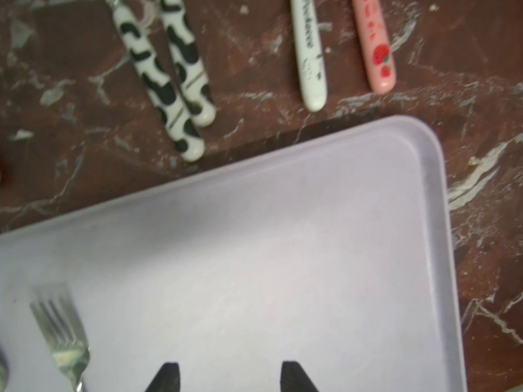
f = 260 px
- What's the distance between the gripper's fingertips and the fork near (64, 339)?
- 130 millimetres
